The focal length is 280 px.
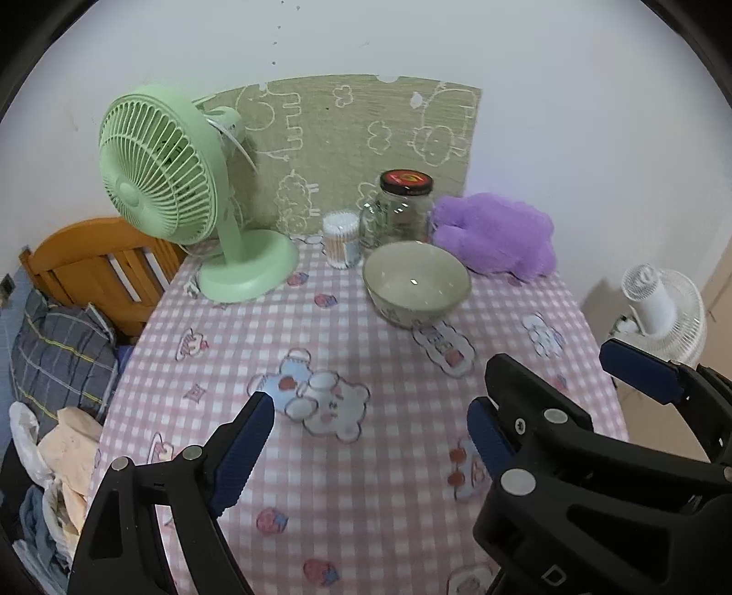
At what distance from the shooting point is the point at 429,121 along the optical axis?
338mm

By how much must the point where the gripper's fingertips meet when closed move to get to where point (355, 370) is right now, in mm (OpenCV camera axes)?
(-15, 22, 183)

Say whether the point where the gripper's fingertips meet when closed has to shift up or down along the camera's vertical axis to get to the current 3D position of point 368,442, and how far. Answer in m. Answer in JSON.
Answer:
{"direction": "down", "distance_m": 0.086}

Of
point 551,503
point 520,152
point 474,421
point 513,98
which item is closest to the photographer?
point 551,503

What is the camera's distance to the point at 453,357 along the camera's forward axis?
1.067ft

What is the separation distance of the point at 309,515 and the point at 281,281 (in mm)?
317

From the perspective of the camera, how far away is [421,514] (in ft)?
0.693

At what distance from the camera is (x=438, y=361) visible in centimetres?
32.2

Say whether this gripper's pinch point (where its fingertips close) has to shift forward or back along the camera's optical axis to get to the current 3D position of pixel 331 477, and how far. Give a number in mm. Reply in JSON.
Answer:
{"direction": "forward", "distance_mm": 105}

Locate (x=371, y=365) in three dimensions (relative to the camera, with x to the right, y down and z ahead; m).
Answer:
(0.002, 0.052, 0.318)

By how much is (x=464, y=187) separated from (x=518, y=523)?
1.575 feet

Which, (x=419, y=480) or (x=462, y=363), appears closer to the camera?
(x=419, y=480)

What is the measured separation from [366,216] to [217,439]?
345mm

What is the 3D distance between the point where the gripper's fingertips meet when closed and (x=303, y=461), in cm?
16.6

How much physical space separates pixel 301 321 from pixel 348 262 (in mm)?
122

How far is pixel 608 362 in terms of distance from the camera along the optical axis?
11.1cm

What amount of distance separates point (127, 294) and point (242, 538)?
77.4 centimetres

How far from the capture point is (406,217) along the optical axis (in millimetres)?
354

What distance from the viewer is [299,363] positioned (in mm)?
318

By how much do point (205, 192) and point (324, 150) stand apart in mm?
231

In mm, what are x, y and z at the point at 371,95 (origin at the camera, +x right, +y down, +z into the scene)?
(3, -321, 310)

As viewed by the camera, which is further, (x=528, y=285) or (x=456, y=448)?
(x=528, y=285)

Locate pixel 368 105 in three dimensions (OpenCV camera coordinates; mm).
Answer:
(0, -311, 324)

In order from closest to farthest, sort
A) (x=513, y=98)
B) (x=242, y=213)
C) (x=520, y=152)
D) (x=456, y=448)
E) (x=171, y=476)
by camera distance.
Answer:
(x=171, y=476)
(x=456, y=448)
(x=513, y=98)
(x=520, y=152)
(x=242, y=213)

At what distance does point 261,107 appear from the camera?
31.4 centimetres

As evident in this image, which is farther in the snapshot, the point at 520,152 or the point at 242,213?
the point at 242,213

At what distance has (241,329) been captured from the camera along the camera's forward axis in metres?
0.347
